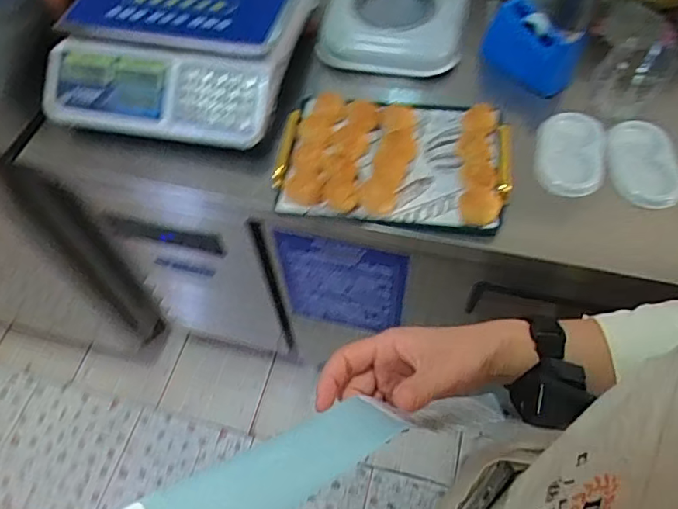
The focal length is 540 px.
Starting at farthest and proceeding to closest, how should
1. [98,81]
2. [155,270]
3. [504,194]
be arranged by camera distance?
[155,270] → [98,81] → [504,194]

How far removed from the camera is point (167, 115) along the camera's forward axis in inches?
30.07

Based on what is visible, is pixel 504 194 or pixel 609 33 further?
pixel 609 33

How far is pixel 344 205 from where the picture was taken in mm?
705

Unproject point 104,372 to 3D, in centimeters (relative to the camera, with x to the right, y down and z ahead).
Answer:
(-61.1, 30.6, 141.6)

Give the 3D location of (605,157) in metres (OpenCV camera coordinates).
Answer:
(0.370, -0.134, 0.755)

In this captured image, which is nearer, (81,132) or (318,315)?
(81,132)

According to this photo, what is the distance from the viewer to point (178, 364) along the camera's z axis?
1.364 meters

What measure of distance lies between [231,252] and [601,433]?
664 millimetres

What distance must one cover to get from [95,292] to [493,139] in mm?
827

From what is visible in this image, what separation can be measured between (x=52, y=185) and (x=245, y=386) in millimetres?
743

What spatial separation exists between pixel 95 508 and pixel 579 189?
4.024 ft

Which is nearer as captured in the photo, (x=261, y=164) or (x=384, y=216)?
(x=384, y=216)

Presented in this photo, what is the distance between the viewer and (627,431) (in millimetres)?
312

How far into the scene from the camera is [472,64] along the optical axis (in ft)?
2.718

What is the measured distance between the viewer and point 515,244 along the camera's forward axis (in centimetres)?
68.6

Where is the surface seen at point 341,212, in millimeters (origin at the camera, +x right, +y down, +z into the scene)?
(4, -54, 705)

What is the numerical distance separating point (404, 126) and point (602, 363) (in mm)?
477

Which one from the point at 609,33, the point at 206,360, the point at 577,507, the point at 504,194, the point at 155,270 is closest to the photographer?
the point at 577,507

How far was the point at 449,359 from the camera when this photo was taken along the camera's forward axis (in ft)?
1.234

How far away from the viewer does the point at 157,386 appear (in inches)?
56.87

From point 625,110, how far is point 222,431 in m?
1.077

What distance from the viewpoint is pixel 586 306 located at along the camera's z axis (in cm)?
76.7
